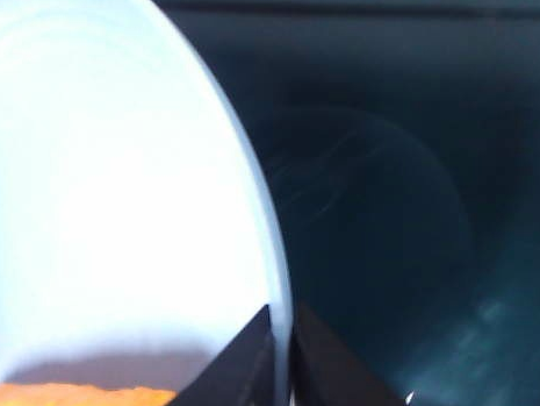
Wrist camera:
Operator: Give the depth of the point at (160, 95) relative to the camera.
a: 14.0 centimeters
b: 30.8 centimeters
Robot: a
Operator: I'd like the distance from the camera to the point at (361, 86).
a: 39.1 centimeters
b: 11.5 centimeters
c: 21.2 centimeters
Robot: c
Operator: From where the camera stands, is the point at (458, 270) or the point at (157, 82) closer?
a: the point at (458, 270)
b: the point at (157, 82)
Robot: b
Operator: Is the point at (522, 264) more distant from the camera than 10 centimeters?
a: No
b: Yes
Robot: b
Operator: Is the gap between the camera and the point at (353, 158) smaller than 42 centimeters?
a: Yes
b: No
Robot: a
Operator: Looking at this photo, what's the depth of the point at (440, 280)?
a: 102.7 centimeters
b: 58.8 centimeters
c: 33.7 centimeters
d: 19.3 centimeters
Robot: d
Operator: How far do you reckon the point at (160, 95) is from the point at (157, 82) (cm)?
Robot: 0.4 centimeters.
